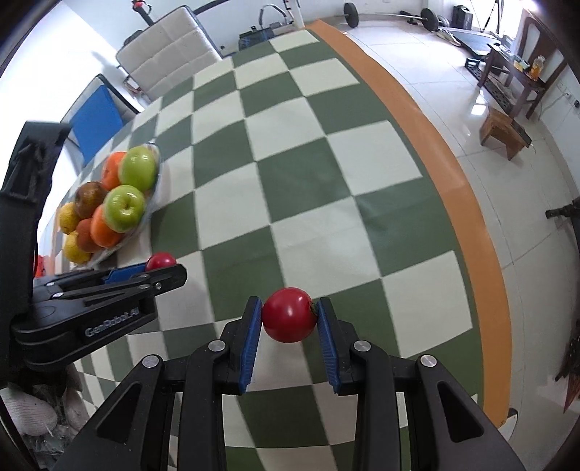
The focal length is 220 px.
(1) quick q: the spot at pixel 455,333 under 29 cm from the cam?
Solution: Yes.
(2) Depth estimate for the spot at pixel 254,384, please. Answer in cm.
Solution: Approximately 17.4 cm.
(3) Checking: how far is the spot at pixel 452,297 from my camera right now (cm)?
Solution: Approximately 14.7 cm.
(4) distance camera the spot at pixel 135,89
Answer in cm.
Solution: Approximately 115.5 cm.
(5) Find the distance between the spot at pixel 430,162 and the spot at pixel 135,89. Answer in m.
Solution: Approximately 2.072 m.
